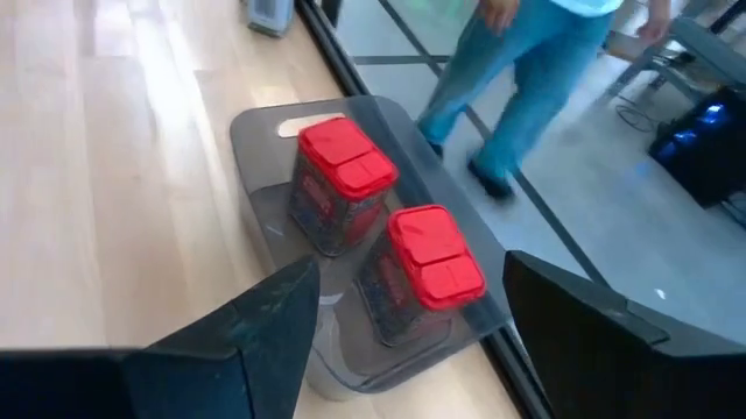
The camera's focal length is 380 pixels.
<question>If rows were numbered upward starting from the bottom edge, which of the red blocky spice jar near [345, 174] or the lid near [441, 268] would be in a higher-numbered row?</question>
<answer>The red blocky spice jar</answer>
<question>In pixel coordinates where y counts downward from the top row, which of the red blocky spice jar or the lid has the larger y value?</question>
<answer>The lid</answer>
